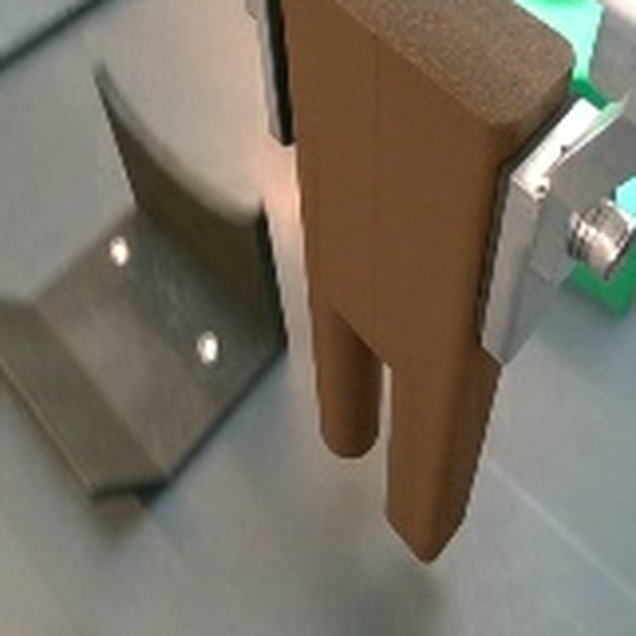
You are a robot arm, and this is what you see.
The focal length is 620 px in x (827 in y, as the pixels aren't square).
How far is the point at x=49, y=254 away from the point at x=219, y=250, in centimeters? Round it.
About 12 cm.
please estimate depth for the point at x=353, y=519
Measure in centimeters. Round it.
27 cm, roughly.
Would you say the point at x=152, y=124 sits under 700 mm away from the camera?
yes
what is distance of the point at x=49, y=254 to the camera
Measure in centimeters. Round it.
About 36 cm from the camera.
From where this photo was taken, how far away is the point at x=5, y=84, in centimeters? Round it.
45 cm.
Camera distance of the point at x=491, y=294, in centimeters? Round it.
Roughly 12 cm from the viewpoint.
